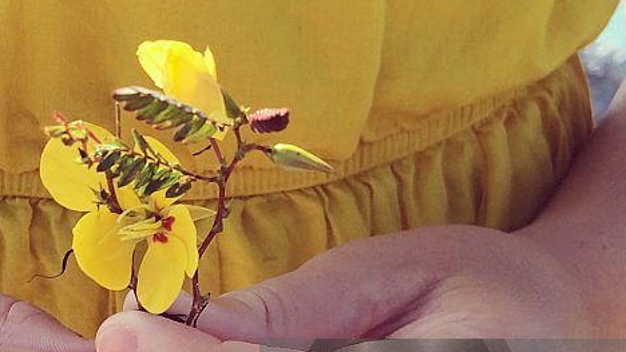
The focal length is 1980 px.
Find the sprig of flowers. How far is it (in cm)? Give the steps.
Position in the image: (158, 176)
Endpoints: (94, 280), (216, 60)
Apparent size = sqrt((216 - 94)^2 + (280 - 60)^2) = 252 px
Physical size ≈ 4.2 cm
Depth = focal length * physical size / apparent size = 1980 * 4.2 / 252 = 33.0 cm
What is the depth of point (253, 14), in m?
0.402
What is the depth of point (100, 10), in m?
0.407
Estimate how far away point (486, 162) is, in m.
0.443
